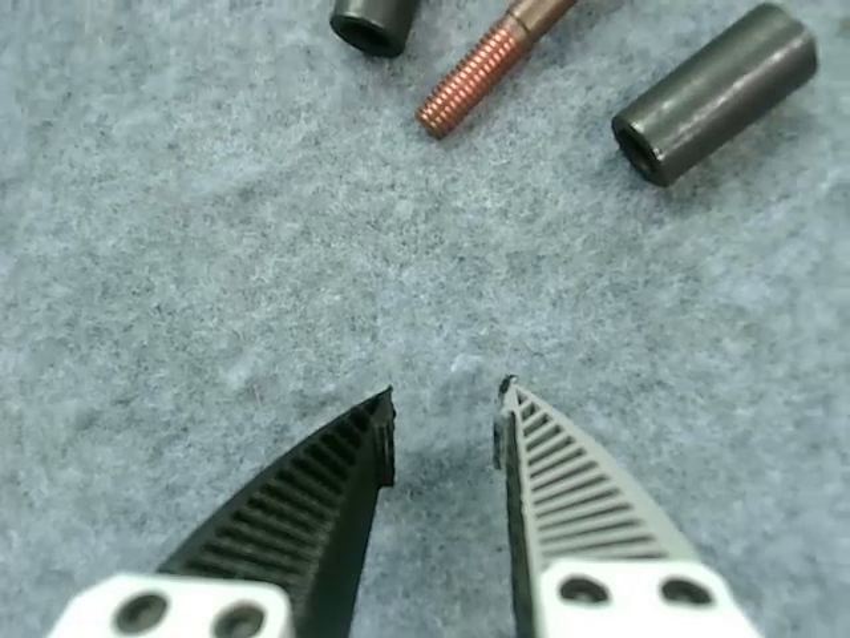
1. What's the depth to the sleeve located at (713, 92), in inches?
I'd estimate 5 in.
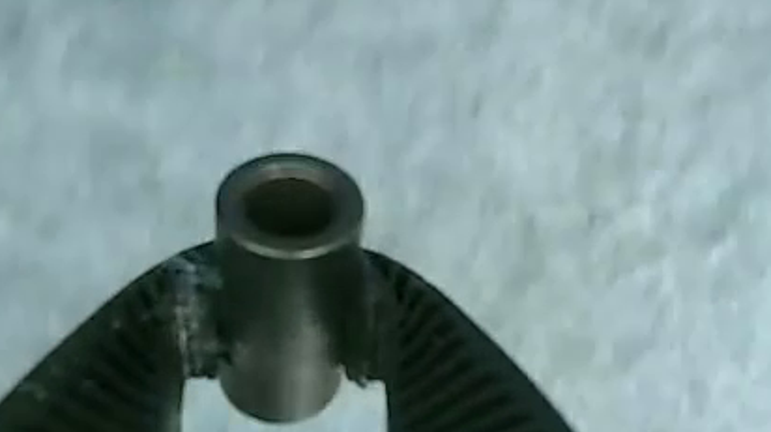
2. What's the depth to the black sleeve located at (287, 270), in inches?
I'd estimate 4 in.
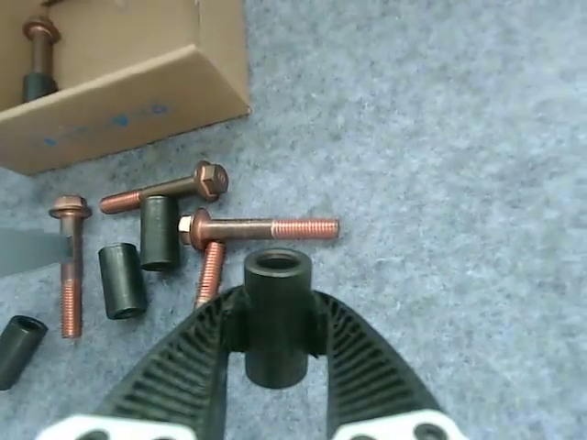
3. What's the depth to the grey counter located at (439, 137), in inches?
I'd estimate 7 in.
